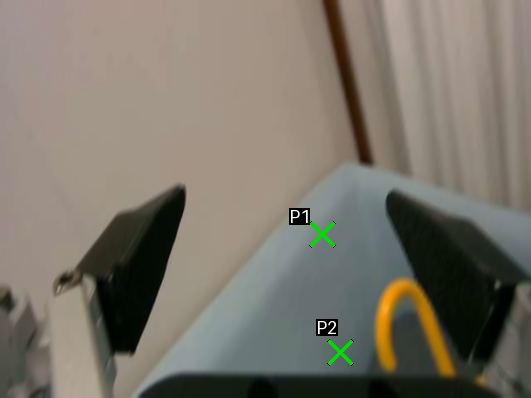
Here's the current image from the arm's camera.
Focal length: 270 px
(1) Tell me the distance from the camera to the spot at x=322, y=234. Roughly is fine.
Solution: 0.67 m
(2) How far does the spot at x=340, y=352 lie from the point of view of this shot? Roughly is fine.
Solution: 0.68 m
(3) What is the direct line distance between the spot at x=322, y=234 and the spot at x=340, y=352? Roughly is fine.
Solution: 0.23 m
